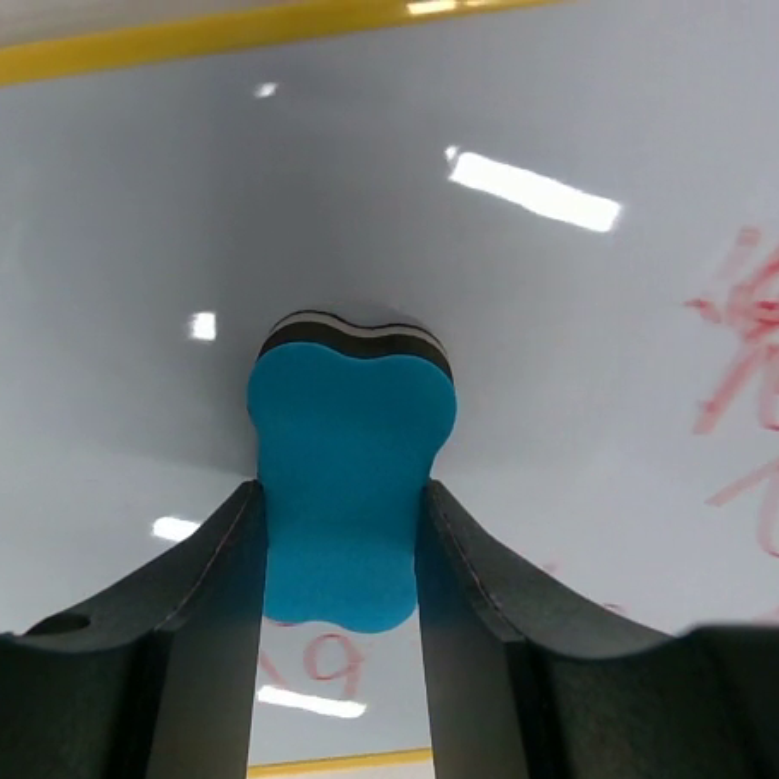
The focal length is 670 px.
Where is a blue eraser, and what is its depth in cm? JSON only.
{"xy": [353, 406], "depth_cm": 13.7}
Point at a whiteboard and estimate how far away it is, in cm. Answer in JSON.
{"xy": [673, 435], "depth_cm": 16.4}
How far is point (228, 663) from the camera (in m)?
0.095
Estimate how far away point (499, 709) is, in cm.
6.5
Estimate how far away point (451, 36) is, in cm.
12.1
